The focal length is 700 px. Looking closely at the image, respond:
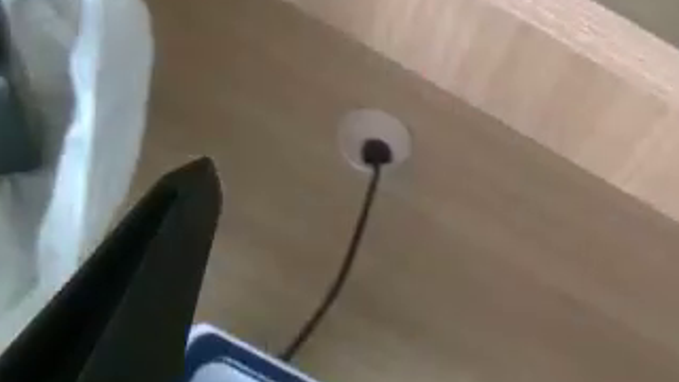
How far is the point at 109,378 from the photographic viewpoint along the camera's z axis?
85 millimetres

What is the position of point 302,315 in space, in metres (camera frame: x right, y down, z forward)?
(-0.023, 0.085, 0.478)

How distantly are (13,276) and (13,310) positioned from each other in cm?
2.3

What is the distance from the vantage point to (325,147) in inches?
21.40

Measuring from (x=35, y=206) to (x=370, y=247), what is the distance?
8.70 inches

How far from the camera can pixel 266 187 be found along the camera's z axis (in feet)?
1.710

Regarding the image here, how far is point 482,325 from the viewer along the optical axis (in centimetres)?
49.0

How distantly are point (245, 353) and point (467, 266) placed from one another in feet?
0.610

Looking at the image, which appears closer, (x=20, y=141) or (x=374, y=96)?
(x=20, y=141)

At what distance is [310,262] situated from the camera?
1.631 feet

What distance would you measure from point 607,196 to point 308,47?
0.277 m

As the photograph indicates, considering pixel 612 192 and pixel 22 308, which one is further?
pixel 612 192

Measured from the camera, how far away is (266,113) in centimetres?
55.4

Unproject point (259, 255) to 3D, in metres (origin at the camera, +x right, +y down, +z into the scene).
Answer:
(-0.053, 0.045, 0.494)

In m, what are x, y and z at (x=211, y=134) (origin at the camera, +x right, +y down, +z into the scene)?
(-0.093, -0.042, 0.537)

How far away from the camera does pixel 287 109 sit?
55.8 centimetres

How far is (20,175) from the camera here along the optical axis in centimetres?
48.0

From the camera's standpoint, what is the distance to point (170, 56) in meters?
0.566

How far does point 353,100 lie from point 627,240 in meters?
0.251

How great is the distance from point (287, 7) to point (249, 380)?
32.8 centimetres
